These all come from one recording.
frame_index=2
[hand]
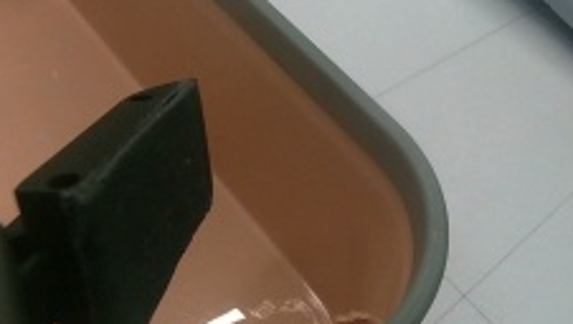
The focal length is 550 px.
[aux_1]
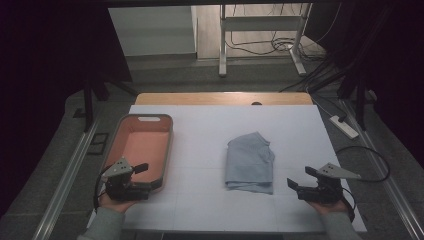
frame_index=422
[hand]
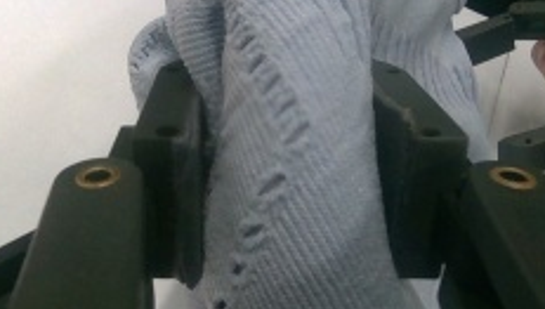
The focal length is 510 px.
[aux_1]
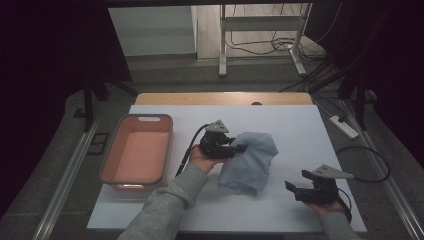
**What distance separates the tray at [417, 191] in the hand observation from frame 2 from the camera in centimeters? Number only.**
11.6

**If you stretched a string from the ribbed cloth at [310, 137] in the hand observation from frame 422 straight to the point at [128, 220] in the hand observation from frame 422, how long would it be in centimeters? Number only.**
3.4

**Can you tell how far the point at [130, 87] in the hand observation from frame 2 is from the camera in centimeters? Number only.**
24.3

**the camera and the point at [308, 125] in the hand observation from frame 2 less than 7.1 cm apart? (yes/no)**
no

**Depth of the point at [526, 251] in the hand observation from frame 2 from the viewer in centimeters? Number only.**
20.5

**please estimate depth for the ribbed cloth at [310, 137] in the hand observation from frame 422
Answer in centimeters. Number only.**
8.8

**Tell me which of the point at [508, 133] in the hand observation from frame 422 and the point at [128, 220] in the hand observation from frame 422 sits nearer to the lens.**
point at [128, 220] in the hand observation from frame 422

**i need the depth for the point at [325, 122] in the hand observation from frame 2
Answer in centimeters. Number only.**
14.2

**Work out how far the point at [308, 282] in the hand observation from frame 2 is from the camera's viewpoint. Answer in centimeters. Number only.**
19.1

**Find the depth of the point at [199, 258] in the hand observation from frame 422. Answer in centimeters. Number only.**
9.1

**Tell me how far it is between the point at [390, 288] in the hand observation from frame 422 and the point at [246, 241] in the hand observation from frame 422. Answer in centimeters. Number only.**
2.7

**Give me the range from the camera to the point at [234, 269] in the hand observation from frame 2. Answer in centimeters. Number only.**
19.5

